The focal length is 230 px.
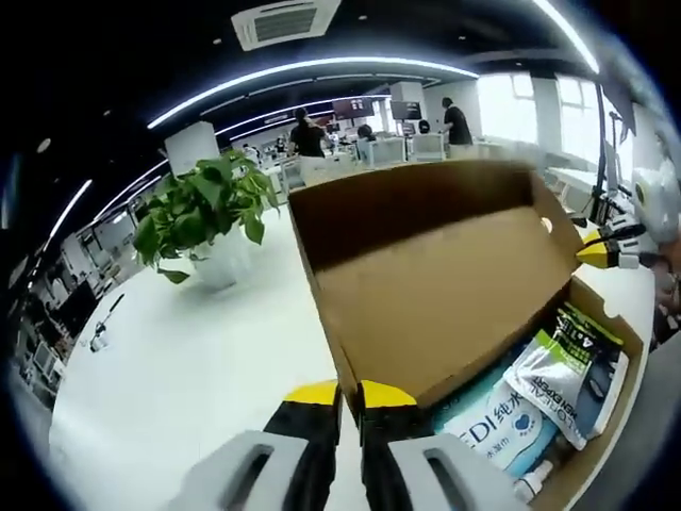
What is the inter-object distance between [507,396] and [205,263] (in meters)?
0.551

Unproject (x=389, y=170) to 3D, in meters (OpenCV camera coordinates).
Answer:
(0.042, -0.116, 0.222)

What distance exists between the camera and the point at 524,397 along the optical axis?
0.137 metres

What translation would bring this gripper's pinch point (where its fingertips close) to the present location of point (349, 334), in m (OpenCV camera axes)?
(0.001, 0.001, 0.071)

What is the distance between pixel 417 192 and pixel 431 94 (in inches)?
242.92

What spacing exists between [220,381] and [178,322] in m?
0.247

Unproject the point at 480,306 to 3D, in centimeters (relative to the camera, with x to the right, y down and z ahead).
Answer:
(12.8, 2.8, 19.5)

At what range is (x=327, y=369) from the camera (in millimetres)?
264

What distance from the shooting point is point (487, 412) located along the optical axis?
143 mm

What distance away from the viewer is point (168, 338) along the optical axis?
0.354 meters

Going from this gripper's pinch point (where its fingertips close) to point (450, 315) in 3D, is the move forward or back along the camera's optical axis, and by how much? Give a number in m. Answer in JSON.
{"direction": "forward", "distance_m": 0.070}

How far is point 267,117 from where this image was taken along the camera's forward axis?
15.149 feet

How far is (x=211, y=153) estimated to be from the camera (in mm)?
3963

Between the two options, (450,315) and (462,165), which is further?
(462,165)

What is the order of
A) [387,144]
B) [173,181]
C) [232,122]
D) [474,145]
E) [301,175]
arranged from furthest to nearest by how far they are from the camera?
1. [232,122]
2. [474,145]
3. [301,175]
4. [387,144]
5. [173,181]

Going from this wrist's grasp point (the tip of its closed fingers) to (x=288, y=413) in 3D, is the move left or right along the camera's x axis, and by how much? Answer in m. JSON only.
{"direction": "left", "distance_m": 0.021}

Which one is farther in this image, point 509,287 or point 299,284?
point 299,284

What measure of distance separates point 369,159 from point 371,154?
0.063 meters

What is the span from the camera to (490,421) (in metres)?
0.136

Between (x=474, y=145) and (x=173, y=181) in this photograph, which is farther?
(x=474, y=145)

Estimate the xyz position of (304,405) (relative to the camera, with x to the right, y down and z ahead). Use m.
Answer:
(-0.019, 0.052, 0.079)

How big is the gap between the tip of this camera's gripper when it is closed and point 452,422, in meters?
0.120

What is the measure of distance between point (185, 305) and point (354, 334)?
0.482 meters

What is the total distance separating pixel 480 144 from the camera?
312.6cm

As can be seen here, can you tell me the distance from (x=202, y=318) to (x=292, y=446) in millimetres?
447

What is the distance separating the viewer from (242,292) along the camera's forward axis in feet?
1.443

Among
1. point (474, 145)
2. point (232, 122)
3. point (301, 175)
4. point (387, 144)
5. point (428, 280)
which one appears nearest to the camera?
point (428, 280)
